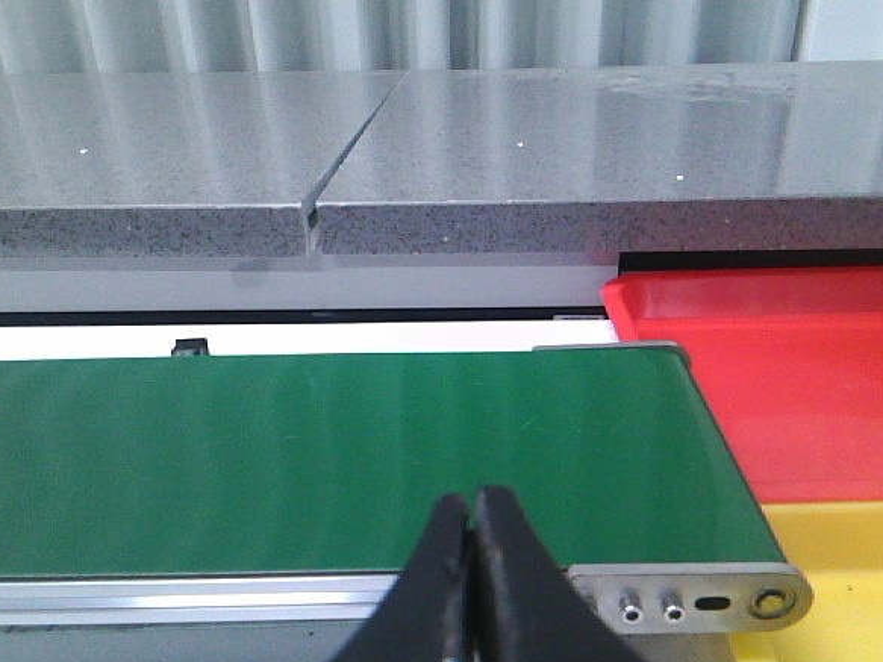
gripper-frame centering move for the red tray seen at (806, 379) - right: 8.3 inches; down: 4.7 inches
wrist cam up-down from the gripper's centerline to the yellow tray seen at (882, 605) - down: 5.7 inches
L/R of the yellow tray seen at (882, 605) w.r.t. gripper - right
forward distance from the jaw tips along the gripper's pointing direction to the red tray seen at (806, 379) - 13.7 inches
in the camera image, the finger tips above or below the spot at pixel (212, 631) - above
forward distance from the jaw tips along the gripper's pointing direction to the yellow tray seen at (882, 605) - 6.5 inches
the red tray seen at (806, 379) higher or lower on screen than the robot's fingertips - higher
